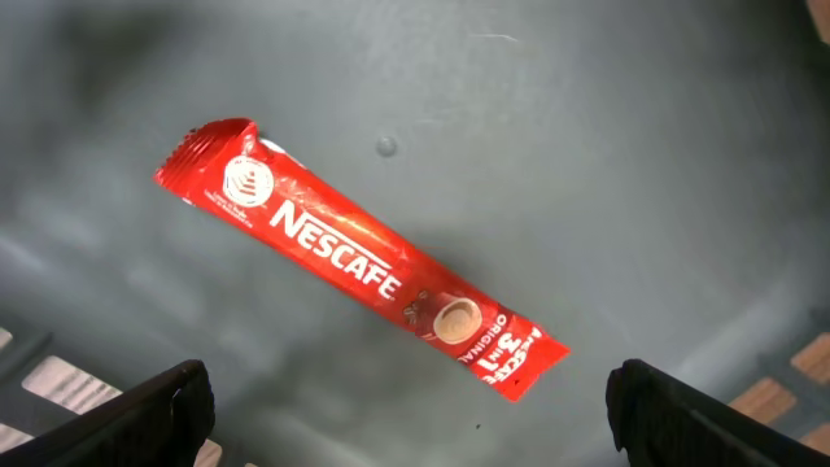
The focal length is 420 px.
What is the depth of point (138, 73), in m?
0.118
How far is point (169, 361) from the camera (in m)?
0.146
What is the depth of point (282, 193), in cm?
13.1
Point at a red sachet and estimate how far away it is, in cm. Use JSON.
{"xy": [228, 170], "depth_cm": 12.5}
